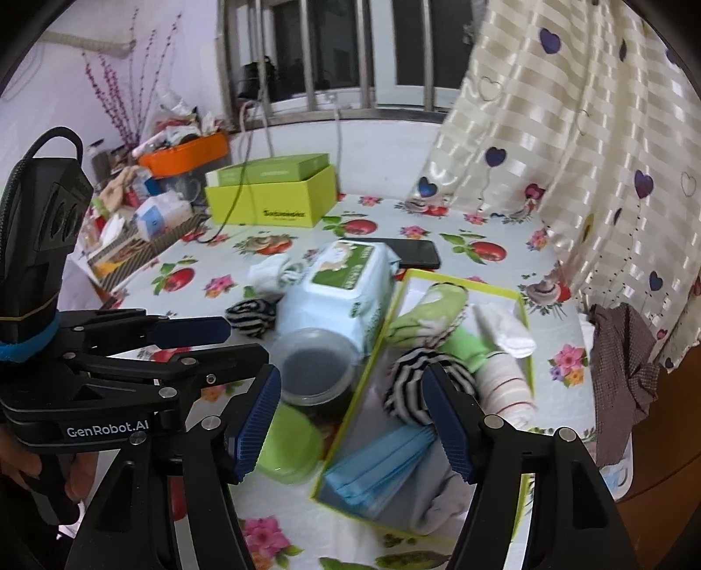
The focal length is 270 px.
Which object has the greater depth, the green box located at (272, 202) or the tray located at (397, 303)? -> green box
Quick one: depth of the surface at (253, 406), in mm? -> 84
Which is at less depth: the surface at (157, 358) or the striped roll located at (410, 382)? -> striped roll located at (410, 382)
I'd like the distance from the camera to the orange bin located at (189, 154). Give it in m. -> 0.533
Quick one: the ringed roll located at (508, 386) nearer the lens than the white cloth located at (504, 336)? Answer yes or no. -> Yes
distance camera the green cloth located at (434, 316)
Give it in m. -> 0.235
